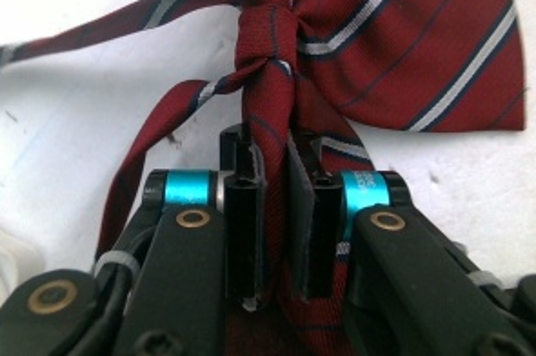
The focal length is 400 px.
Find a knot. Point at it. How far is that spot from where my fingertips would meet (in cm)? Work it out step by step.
Where the fingertips would meet: at (262, 163), depth ~ 11.4 cm
Knot: at (268, 20), depth ~ 9.8 cm
Ahead = object depth - fingertip depth = 9.8 - 11.4 = -1.6 cm
Right of the fingertips ~ 0.0 cm
Down from the fingertips ~ -3.6 cm
Distance = sqrt(ahead**2 + right**2 + down**2) = sqrt((-1.6)**2 + 0.0**2 + (-3.6)**2) = 3.9 cm
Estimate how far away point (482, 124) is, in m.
0.131
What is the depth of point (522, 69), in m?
0.125
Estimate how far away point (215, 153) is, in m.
0.127
